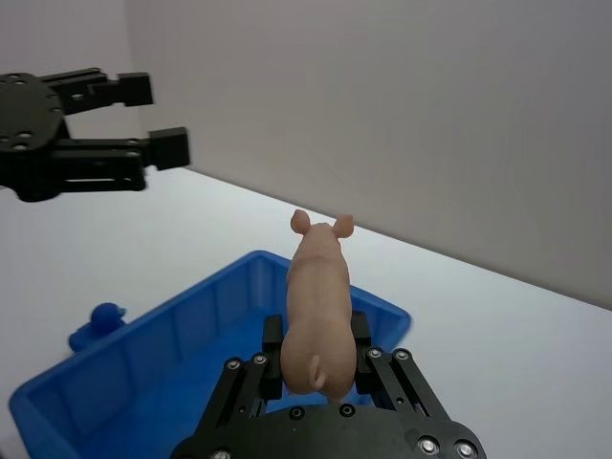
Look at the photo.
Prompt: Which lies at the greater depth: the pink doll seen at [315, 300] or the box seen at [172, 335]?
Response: The box

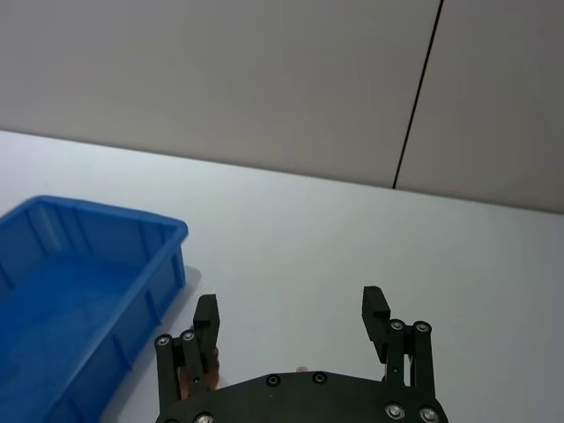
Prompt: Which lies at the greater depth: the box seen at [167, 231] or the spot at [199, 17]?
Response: The spot at [199, 17]

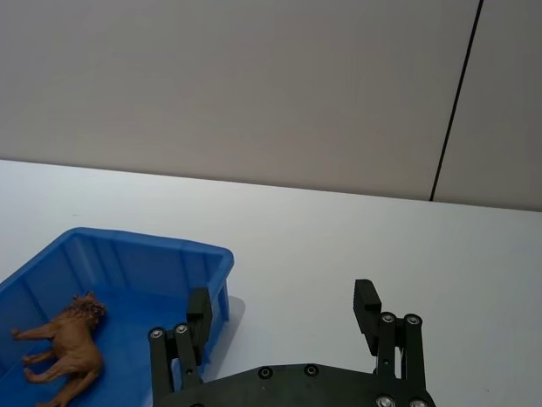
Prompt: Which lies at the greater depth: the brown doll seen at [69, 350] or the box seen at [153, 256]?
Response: The box

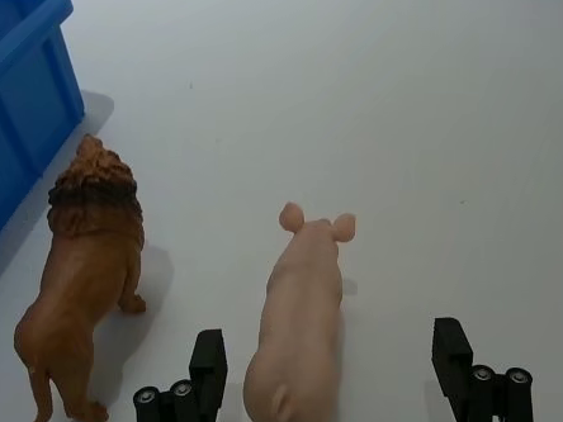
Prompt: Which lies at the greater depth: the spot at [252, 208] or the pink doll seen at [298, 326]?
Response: The spot at [252, 208]

